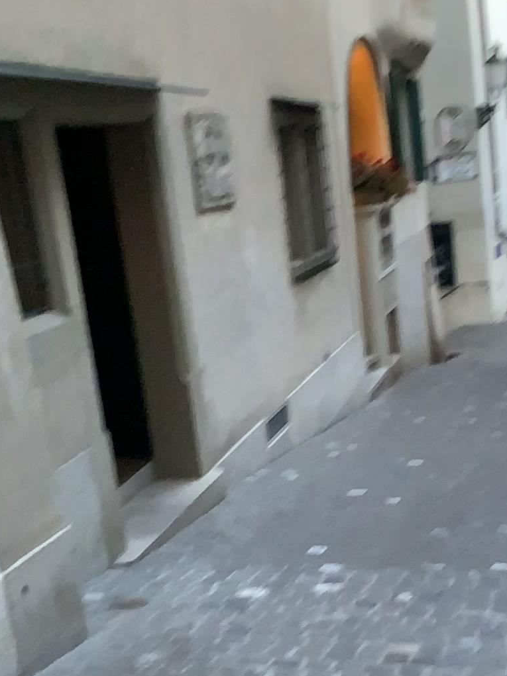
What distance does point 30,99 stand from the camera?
484cm

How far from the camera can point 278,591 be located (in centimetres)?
440

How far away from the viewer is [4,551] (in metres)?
3.45

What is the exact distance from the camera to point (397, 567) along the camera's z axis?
4686 millimetres

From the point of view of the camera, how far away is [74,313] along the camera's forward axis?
5001mm
